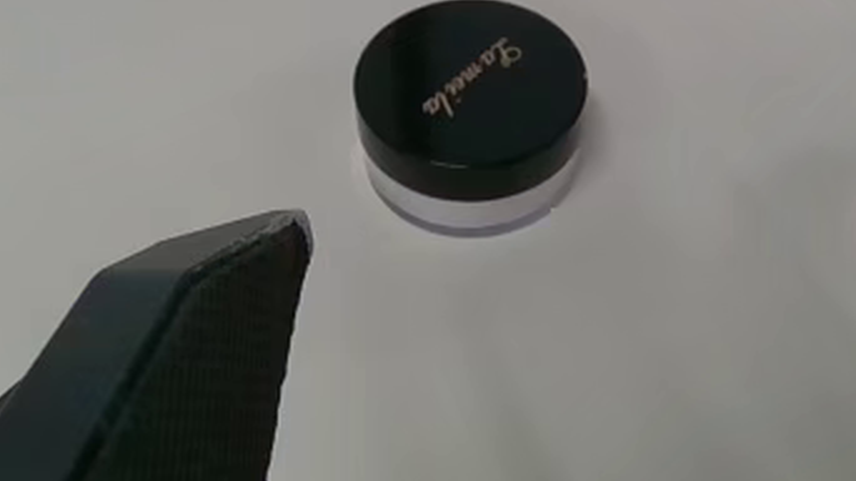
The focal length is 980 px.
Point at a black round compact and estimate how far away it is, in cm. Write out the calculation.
Location: (469, 86)
Endpoints: (471, 1), (471, 234)
Apparent size = 234 - 1 = 233 px
Real size: about 5.6 cm
Depth = focal length * real size / apparent size = 980 * 5.6 / 233 = 23.6 cm
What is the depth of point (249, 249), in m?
0.09
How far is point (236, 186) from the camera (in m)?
0.23
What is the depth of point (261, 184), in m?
0.23
